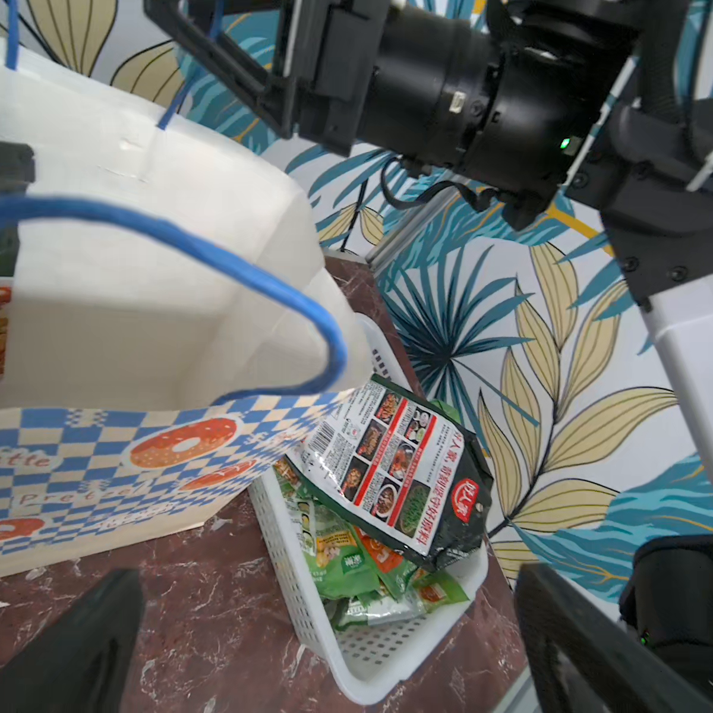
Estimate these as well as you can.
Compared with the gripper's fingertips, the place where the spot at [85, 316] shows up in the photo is higher.
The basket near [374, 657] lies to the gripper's right.
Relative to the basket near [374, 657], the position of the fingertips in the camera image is higher.
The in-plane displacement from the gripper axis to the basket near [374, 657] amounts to 1.6 inches right and 11.7 inches down.
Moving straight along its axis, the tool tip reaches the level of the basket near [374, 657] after 5.5 inches.
